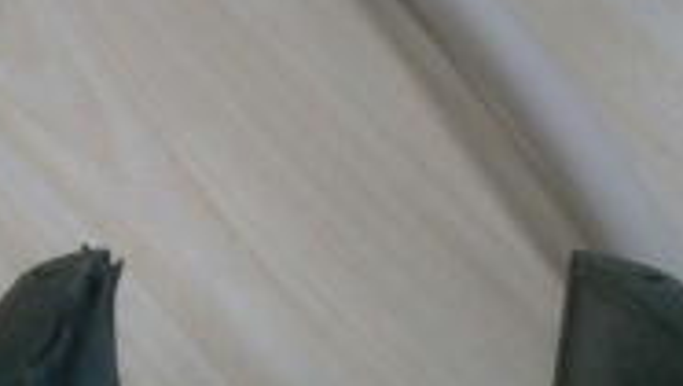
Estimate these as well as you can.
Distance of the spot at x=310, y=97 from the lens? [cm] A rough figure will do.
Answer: 17 centimeters
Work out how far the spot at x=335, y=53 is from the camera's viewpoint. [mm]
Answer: 184 millimeters
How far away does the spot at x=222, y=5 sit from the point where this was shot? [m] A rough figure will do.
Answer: 0.19 meters
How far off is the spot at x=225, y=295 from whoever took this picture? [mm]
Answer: 145 millimeters
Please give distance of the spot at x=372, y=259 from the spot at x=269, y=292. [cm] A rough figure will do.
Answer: 2 centimeters
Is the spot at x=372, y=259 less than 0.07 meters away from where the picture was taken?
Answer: no
